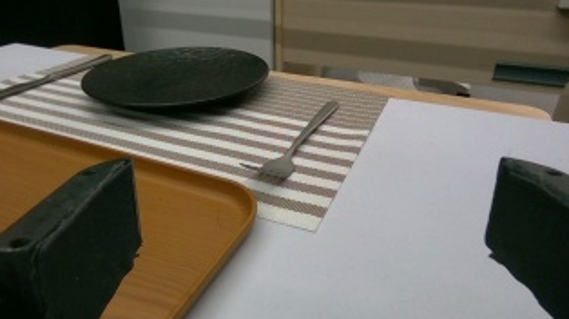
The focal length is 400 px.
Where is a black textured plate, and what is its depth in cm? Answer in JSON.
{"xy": [182, 77], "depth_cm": 48.0}
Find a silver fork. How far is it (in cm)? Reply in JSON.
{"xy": [278, 169], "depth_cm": 30.4}
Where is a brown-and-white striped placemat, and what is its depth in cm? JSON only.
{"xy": [225, 135], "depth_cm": 35.8}
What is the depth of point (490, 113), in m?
0.400
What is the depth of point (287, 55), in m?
1.595
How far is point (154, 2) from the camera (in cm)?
166.2
